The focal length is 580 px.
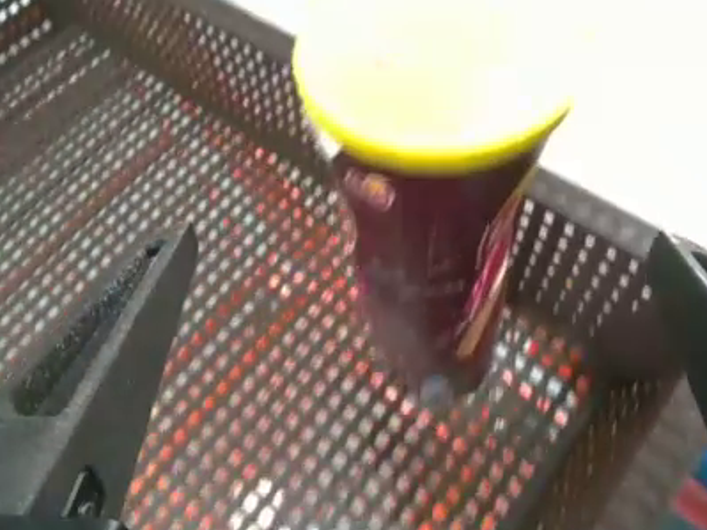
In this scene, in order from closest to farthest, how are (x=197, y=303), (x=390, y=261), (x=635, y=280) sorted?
(x=390, y=261) < (x=635, y=280) < (x=197, y=303)

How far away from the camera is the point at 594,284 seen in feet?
0.960

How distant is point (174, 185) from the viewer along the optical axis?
1.319 feet

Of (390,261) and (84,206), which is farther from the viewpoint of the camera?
(84,206)

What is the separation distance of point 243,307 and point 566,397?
7.55 inches

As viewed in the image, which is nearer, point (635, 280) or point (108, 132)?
point (635, 280)

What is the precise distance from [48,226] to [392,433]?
0.855 feet

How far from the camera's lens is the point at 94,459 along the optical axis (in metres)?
0.083

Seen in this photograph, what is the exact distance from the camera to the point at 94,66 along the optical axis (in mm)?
457

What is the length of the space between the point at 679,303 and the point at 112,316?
0.106 m

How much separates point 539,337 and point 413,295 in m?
0.137

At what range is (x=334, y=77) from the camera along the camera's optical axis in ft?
0.585

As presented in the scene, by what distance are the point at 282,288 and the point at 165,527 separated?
144 millimetres

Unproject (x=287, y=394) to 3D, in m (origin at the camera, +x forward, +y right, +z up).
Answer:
(0.330, -0.037, -0.073)

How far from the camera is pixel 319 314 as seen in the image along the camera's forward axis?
34.8 centimetres

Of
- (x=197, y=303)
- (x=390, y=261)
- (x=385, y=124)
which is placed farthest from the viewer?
(x=197, y=303)

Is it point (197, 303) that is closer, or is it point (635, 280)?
point (635, 280)

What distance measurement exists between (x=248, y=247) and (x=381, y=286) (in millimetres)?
166

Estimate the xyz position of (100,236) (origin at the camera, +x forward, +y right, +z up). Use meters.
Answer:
(0.383, -0.162, 0.018)

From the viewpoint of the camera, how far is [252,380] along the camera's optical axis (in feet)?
1.101

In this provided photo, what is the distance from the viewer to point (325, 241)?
0.369 meters

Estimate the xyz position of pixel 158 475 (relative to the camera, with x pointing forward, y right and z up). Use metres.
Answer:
(0.314, -0.104, -0.113)

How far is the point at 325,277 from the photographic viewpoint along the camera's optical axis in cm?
35.8
